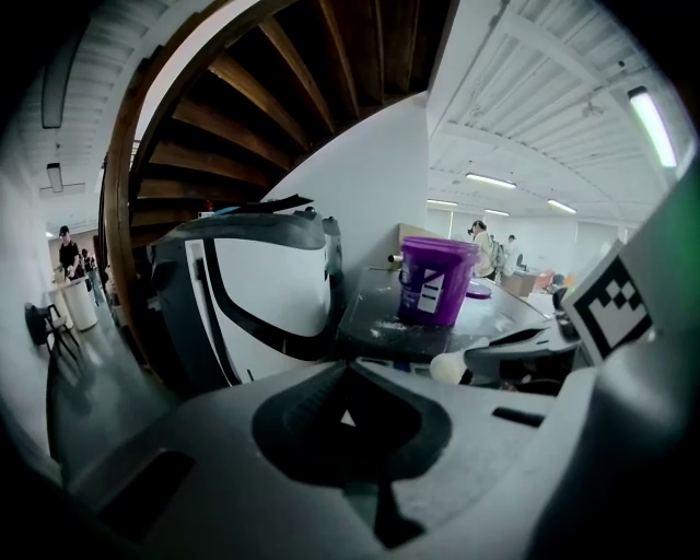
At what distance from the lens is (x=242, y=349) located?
43.8 cm

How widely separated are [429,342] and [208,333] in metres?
0.60

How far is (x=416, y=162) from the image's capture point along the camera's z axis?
1.29 m

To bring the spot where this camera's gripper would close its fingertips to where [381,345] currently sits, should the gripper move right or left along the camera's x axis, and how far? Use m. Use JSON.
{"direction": "right", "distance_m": 0.046}

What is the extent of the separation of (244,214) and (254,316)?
0.29 meters

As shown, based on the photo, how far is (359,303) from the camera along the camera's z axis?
39.0 centimetres

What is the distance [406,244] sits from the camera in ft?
1.01

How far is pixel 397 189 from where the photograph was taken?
4.588 feet

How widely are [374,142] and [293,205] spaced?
1.31 meters

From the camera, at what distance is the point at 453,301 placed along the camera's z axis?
28.3 centimetres

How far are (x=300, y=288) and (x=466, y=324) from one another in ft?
1.40

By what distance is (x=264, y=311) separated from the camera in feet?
1.41

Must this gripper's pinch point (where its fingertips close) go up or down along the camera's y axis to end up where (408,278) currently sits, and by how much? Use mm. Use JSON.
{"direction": "up", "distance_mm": 58}

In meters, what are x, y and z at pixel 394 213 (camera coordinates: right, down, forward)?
(0.449, -0.641, 1.478)

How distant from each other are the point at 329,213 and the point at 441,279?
1472 mm

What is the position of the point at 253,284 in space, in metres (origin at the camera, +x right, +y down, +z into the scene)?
(-0.249, 0.011, 0.404)

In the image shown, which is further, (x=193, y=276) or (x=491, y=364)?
(x=193, y=276)

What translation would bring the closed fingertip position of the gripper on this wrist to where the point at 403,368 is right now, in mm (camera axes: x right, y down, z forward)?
(88, 97, 147)

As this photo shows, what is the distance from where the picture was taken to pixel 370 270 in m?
0.71

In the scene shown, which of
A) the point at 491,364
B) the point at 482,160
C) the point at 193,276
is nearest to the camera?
the point at 491,364

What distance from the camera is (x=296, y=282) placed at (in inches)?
17.72

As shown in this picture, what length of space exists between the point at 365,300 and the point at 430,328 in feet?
0.56

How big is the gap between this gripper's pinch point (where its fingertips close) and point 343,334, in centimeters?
16.8

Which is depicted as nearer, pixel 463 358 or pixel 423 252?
pixel 463 358

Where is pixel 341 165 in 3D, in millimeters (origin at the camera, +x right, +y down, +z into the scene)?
(-50, -1081, 1363)

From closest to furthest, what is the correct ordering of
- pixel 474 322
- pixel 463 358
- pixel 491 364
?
pixel 491 364 → pixel 463 358 → pixel 474 322
